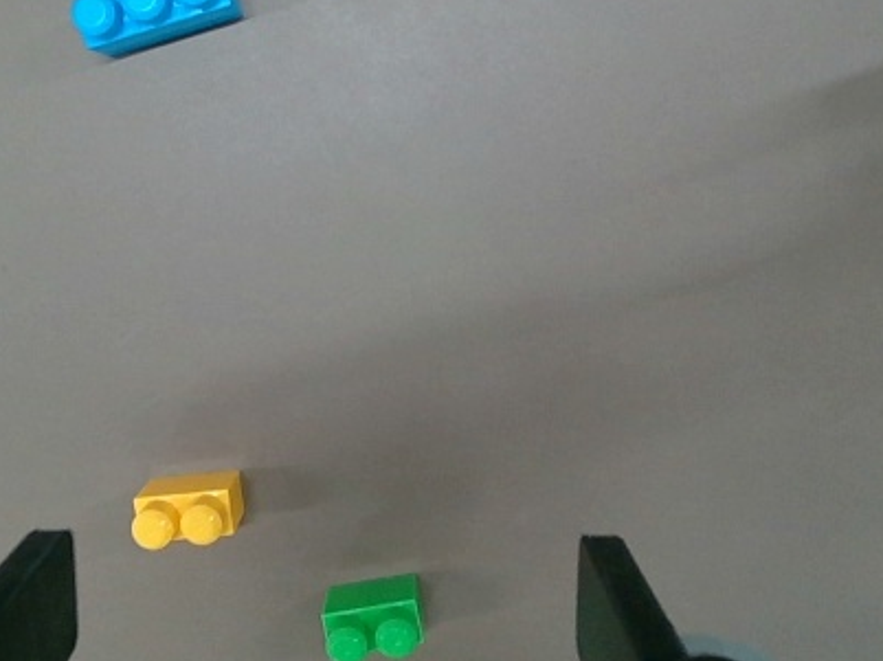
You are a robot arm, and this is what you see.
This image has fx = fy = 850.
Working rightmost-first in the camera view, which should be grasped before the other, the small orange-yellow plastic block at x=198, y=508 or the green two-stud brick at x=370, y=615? the green two-stud brick
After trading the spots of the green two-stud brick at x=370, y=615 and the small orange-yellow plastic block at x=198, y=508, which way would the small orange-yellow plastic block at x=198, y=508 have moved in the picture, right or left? right
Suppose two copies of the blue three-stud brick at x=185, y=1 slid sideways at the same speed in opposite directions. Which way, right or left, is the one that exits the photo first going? left
